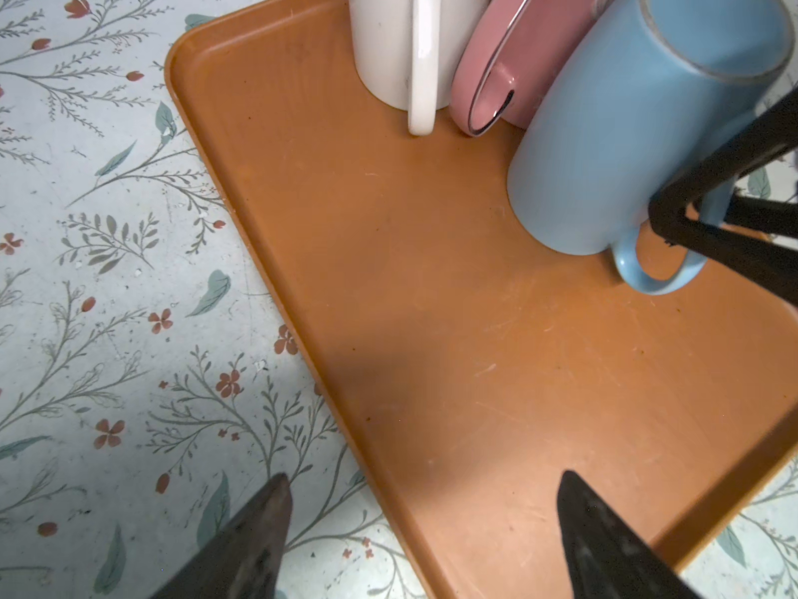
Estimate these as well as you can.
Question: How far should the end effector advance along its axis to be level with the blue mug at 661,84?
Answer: 7.5 cm

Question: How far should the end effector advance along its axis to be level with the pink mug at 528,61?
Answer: 15.1 cm

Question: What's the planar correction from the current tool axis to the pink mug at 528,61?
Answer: right 5.8 cm and up 11.4 cm

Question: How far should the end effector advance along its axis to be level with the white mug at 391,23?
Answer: 15.7 cm

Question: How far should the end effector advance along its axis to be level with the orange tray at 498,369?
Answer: 8.7 cm

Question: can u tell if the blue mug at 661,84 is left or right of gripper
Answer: right

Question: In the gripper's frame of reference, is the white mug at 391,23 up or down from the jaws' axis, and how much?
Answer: up 13.0 cm

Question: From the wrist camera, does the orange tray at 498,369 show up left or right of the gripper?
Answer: right

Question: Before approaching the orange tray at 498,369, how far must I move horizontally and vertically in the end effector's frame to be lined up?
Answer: right 4.3 cm and down 2.7 cm

